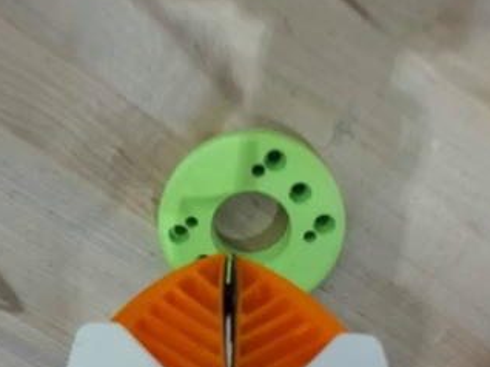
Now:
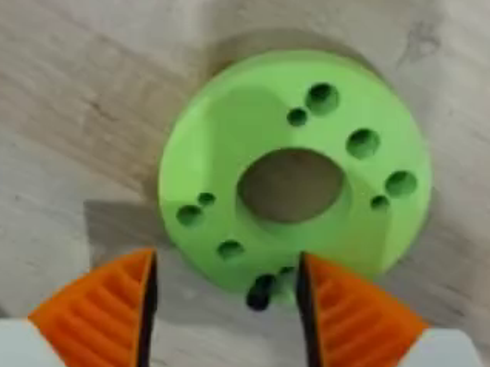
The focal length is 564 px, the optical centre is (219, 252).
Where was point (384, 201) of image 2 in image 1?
[313, 235]
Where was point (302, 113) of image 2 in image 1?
[262, 168]
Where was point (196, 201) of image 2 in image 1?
[184, 222]
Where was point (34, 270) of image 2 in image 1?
[52, 271]
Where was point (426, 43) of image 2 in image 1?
[345, 135]
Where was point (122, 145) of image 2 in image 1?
[135, 181]
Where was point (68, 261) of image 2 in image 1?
[79, 265]
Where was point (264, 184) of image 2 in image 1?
[231, 219]
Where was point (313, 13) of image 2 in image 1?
[274, 108]
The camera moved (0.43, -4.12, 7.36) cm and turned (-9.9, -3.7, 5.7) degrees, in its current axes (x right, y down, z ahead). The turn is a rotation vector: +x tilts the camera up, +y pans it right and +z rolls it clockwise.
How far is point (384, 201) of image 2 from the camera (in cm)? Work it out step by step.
Match in image 1: (313, 235)
Lens distortion: small
Without the rotation = (313, 235) rotated by (9.9, 3.7, -5.7) degrees = (346, 124)
Parallax in y = 124 - 201 = -77 px
Pixels from centre = 124 - 252 = -128 px
Depth = (focal length * move down - pixels from centre * move ahead) / parallax = (564 * (-4.12) - (-128) * 7.36) / (-77) = (-2323.68 - (-942.08)) / (-77) = -1381.6 / (-77) = 17.9 cm
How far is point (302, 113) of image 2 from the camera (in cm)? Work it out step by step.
Match in image 1: (262, 168)
Lens distortion: small
Without the rotation = (262, 168) rotated by (9.9, 3.7, -5.7) degrees = (288, 58)
Parallax in y = 58 - 113 = -55 px
Pixels from centre = 58 - 252 = -194 px
Depth = (focal length * move down - pixels from centre * move ahead) / parallax = (564 * (-4.12) - (-194) * 7.36) / (-55) = (-2323.68 - (-1427.84)) / (-55) = -895.84 / (-55) = 16.3 cm
